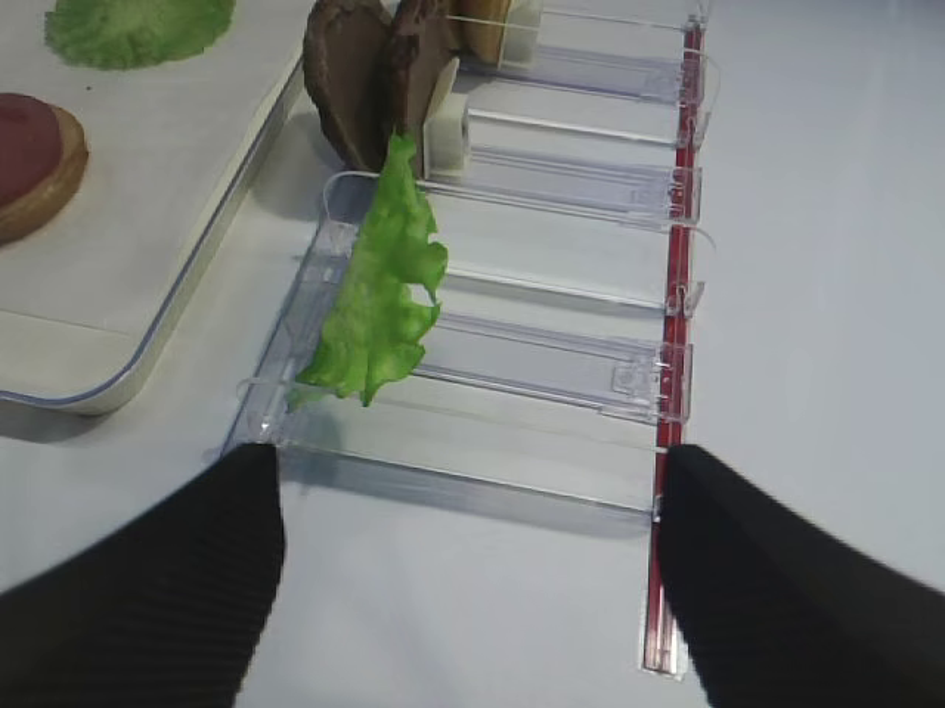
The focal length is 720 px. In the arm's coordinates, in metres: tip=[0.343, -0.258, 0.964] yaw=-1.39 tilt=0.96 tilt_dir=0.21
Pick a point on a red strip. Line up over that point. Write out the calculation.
Red strip: at (660, 626)
Where the gripper would land: (490, 653)
Gap right in the picture: about 0.062 m
Gap up in the picture: about 0.010 m
Picture right, in the arm's axes = (cos(yaw), sin(yaw)) = (cos(-1.39), sin(-1.39)) = (0.180, -0.984)
Picture up, in the arm's axes = (-sin(yaw), cos(yaw)) = (0.984, 0.180)
Move = gap right * picture right + gap up * picture up = 0.062 * (0.180, -0.984) + 0.010 * (0.984, 0.180) = (0.021, -0.059) m
Target = tip + move = (0.343, -0.258) + (0.021, -0.059) = (0.364, -0.317) m
Length of the move = sqrt(0.021^2 + (-0.059)^2) = 0.063 m
Lined up before moving (within 0.02 m)? 0.063 >= 0.02, so no
